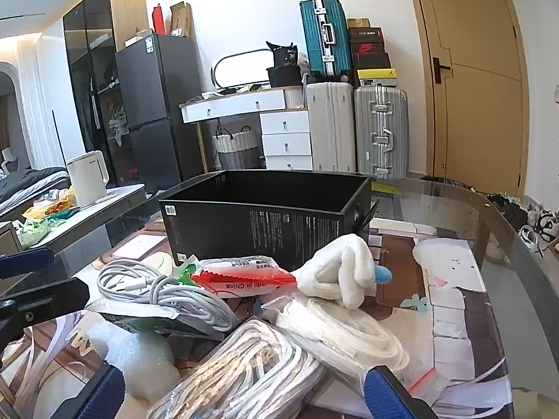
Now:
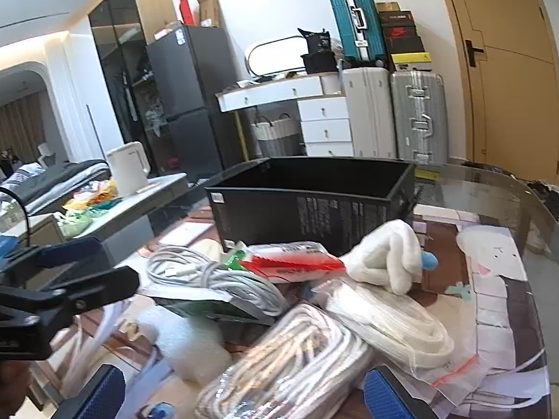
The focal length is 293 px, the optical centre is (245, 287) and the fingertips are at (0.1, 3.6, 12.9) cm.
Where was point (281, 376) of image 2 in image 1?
[231, 393]
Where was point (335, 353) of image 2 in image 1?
[286, 369]
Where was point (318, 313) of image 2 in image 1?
[269, 329]
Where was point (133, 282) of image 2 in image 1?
[82, 296]
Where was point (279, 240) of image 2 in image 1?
[230, 254]
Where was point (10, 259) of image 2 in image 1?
out of view
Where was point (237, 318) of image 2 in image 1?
[186, 334]
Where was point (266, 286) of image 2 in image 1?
[215, 301]
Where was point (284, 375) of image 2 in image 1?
[234, 392]
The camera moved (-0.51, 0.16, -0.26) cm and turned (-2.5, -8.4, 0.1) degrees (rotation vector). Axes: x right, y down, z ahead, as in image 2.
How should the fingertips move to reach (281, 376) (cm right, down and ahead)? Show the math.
Same point in image 1: (231, 393)
Lens distortion: small
Without the rotation = (231, 393) rotated by (2.5, 8.4, -0.1) degrees = (274, 379)
Disparity in x = 274 - 281 = -7 px, too small to triangulate
Depth ~ 14.4 cm
Right of the camera ~ 1.8 cm
Down from the camera ~ 4.6 cm
From the fingertips = (right, down, depth) - fingertips = (1.8, 4.6, 14.4) - (0.1, 3.6, 12.9) = (1.7, 1.0, 1.5) cm
Would the fingertips close on that exact spot? maybe
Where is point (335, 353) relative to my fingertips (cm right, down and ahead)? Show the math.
Same point in image 1: (286, 369)
Lens distortion: small
Without the rotation = (286, 369) rotated by (2.5, 8.4, -0.1) degrees = (330, 358)
Disparity in x = 330 - 335 = -5 px, too small to triangulate
Depth ~ 14.4 cm
Right of the camera ~ 4.7 cm
Down from the camera ~ 3.4 cm
From the fingertips = (right, down, depth) - fingertips = (4.7, 3.4, 14.4) - (0.1, 3.6, 12.9) = (4.6, -0.2, 1.5) cm
Would the fingertips close on that exact spot? maybe
